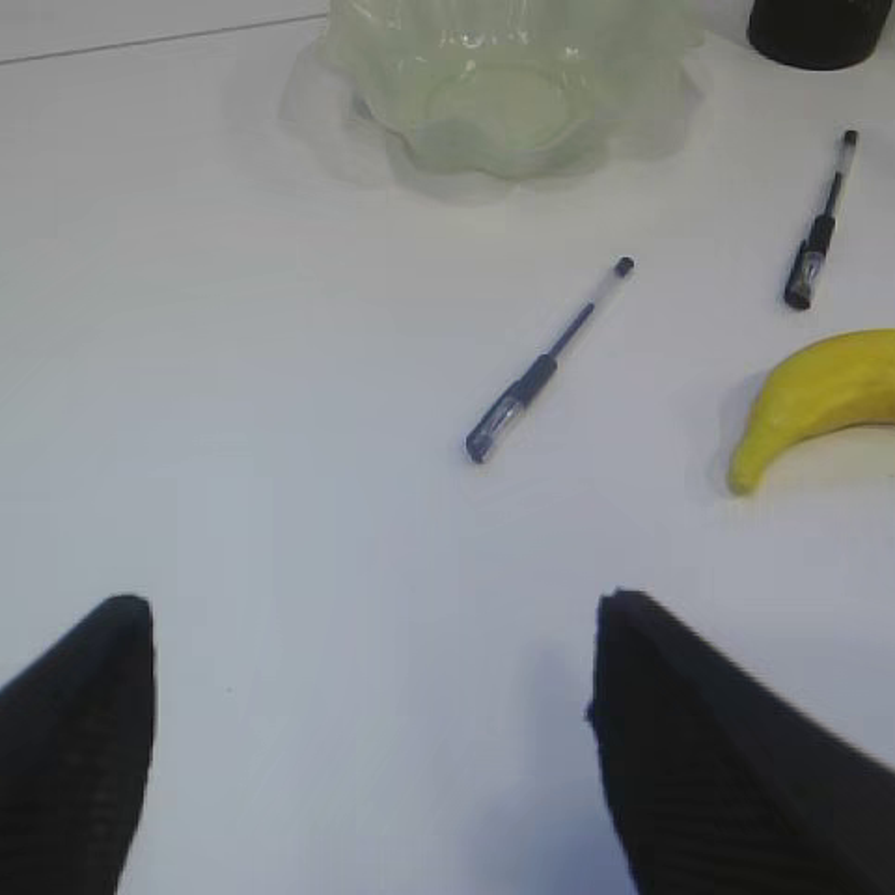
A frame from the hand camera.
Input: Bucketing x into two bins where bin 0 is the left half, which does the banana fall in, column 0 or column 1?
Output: column 1
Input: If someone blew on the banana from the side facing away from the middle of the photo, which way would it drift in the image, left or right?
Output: left
